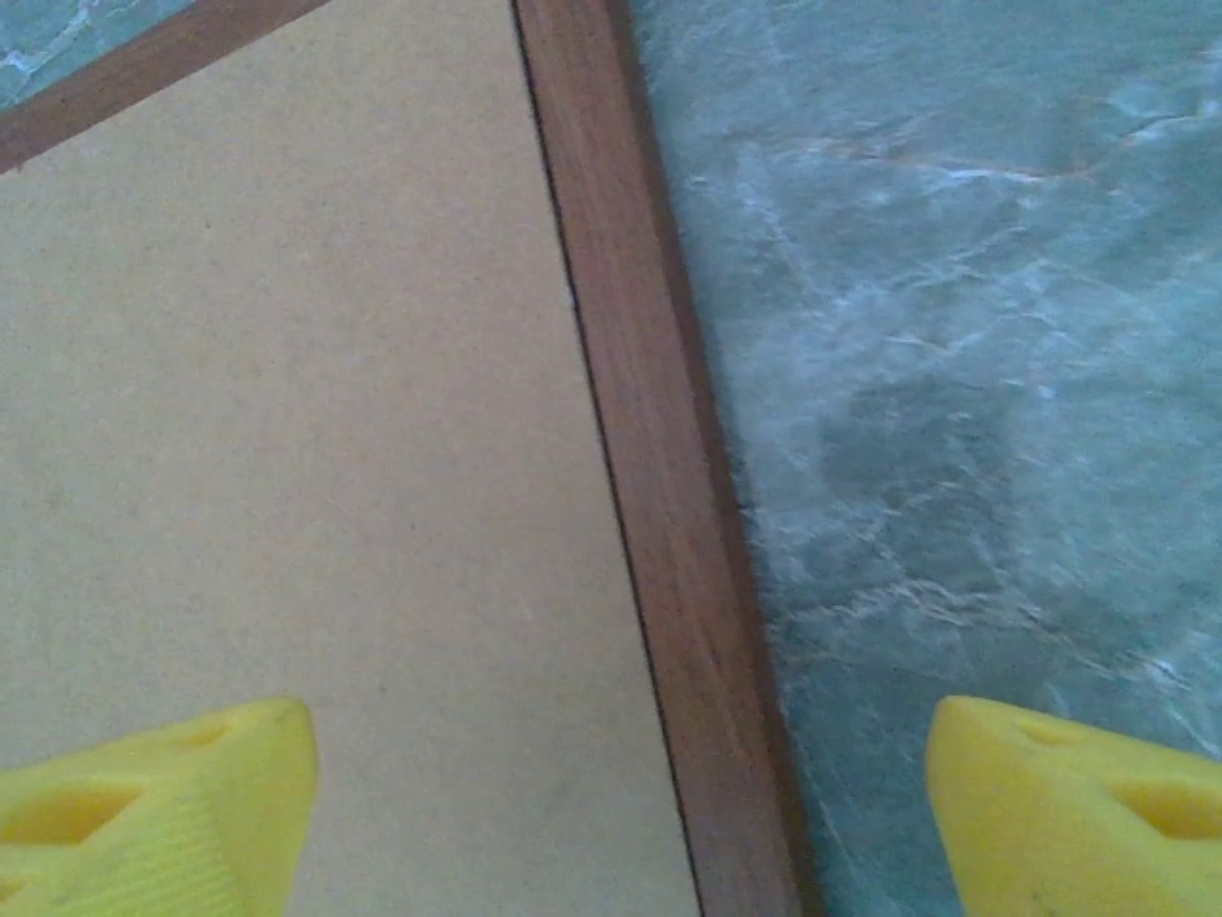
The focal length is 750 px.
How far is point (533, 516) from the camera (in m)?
0.137
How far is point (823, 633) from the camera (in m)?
0.120
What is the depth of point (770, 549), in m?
0.123
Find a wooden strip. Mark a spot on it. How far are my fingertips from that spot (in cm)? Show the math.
Where the fingertips would meet: at (621, 733), depth ≈ 9.3 cm
Wooden strip: at (739, 801), depth ≈ 12.0 cm
Forward = object depth - fingertip depth = 12.0 - 9.3 = 2.7 cm
Right of the fingertips ≈ 1.9 cm
Down from the fingertips ≈ 2.1 cm
Total distance = √(forward² + right² + down²) = √(2.7² + 1.9² + 2.1²) = 3.9 cm
